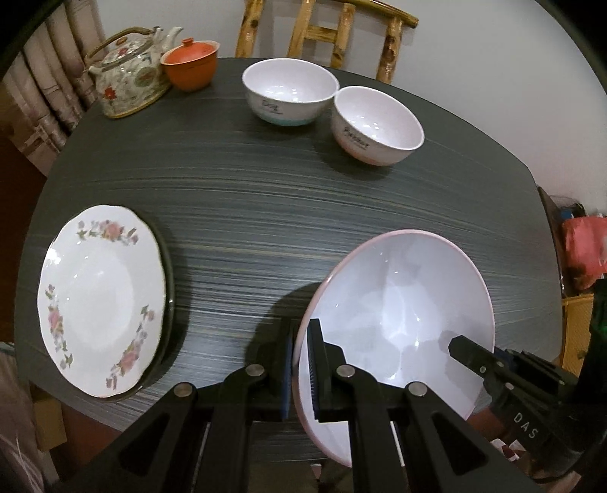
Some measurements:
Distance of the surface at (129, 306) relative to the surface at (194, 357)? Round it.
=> 8 cm
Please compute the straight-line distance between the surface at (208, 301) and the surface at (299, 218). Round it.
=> 12 cm
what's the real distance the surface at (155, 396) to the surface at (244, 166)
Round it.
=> 26 cm
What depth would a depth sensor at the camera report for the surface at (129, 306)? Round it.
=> 16 cm
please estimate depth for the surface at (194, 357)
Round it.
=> 18 cm
